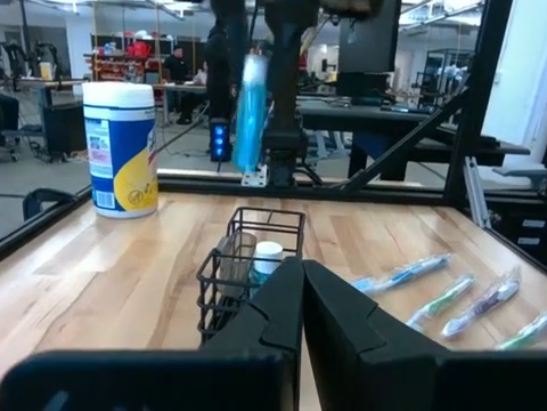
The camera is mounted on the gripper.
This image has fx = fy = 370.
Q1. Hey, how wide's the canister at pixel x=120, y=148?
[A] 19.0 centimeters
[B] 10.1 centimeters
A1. B

